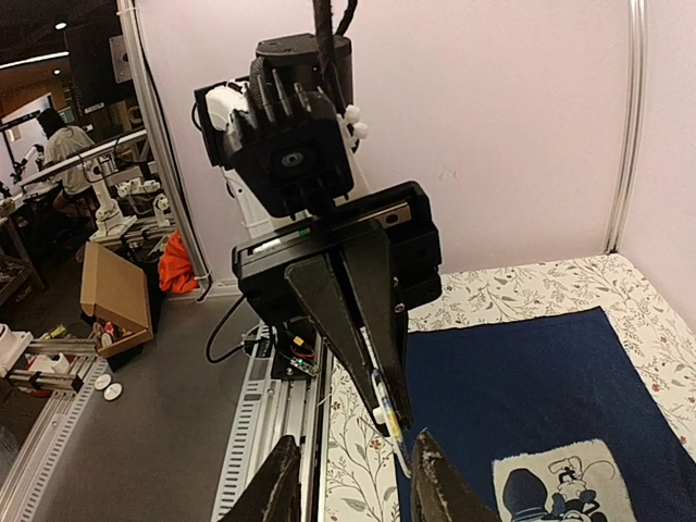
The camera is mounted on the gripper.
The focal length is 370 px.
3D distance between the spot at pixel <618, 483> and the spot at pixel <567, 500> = 79 mm
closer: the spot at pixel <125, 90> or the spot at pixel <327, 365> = The spot at pixel <327, 365>
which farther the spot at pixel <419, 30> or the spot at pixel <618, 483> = The spot at pixel <419, 30>
